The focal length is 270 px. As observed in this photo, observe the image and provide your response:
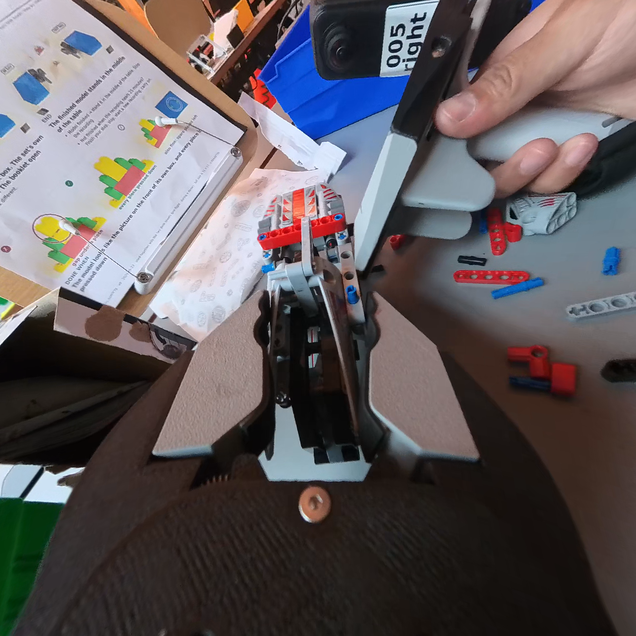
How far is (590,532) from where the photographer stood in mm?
101

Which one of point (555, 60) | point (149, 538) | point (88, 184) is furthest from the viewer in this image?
point (88, 184)

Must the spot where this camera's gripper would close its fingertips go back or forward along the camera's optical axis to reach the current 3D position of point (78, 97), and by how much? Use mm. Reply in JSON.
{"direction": "forward", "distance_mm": 133}

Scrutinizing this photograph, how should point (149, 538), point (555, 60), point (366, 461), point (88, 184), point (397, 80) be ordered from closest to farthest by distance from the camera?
point (149, 538), point (366, 461), point (555, 60), point (88, 184), point (397, 80)

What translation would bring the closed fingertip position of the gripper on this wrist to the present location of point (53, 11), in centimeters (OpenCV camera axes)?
(-28.2, -31.2, 13.2)

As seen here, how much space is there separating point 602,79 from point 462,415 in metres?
0.167

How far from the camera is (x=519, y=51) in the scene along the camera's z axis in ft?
0.382

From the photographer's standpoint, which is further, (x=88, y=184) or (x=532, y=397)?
(x=88, y=184)

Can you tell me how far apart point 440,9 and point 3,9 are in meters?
0.440

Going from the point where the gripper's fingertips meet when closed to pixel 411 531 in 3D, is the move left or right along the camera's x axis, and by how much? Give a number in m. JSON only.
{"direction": "right", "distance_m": 0.017}

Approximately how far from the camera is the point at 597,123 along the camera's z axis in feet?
0.441

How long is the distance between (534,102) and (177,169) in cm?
33.6

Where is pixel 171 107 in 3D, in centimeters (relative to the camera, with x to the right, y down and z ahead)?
(-17.8, -25.4, 32.2)

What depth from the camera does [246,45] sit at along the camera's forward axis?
1512 mm

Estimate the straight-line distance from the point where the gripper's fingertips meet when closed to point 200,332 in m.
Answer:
0.204

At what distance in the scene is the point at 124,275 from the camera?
284 millimetres

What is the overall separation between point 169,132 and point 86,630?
0.413 meters

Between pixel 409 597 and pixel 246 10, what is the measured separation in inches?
104.09

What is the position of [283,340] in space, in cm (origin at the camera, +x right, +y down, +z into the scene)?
(-1.6, 1.0, 12.5)

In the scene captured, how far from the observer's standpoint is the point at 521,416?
0.420ft

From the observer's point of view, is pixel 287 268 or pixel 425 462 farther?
pixel 287 268

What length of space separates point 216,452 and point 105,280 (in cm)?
30.1

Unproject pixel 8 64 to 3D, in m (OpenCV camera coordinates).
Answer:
(-0.309, -0.252, 0.266)

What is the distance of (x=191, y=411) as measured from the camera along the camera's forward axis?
0.234 feet

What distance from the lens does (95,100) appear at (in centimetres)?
29.2

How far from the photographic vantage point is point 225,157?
0.325 meters

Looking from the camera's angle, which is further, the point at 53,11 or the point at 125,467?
the point at 53,11
